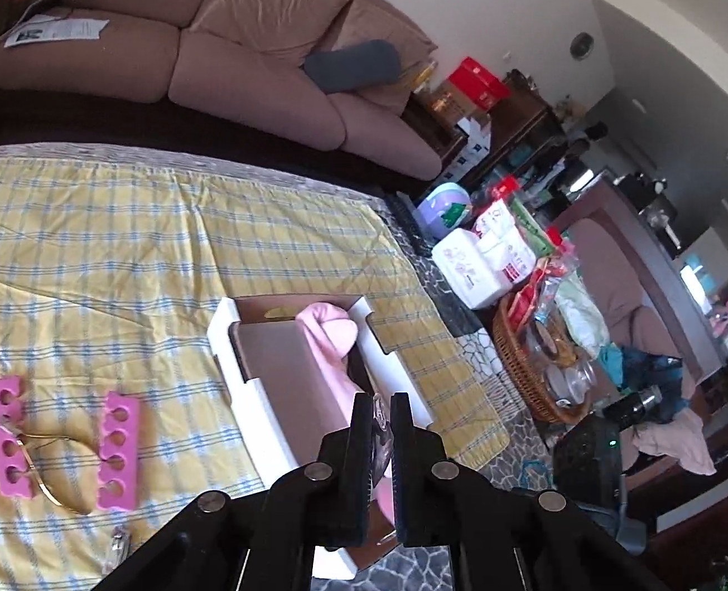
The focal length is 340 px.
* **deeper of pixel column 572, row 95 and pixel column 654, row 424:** Pixel column 572, row 95.
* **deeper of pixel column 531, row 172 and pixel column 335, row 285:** Pixel column 531, row 172.
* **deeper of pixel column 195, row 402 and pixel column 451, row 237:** Pixel column 451, row 237.
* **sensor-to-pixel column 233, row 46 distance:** 91.6 cm.
